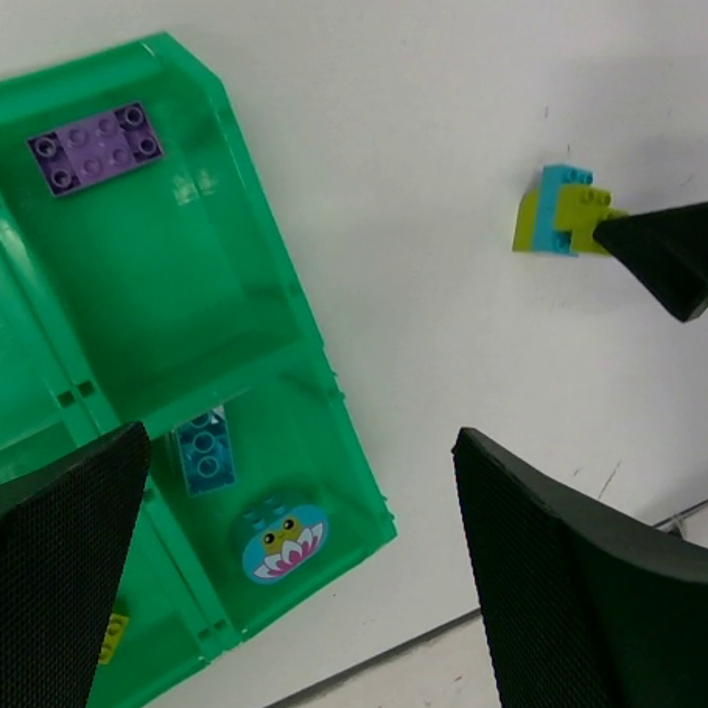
Question: If you pan a magnifier upward starting at the photo's bottom edge, which of the flat purple brick at (100, 143) or the light blue brick at (206, 452) does it pass over first?
[a] the flat purple brick
[b] the light blue brick
Answer: b

Question: For someone standing in front of the camera and facing it, is the flat purple brick at (100, 143) to their right or left?
[a] right
[b] left
Answer: a

Question: If one arm comes in from the left edge of the photo and another from the right, which arm is nearer to the light blue brick at (206, 452), right or left?
[a] left
[b] right
Answer: a

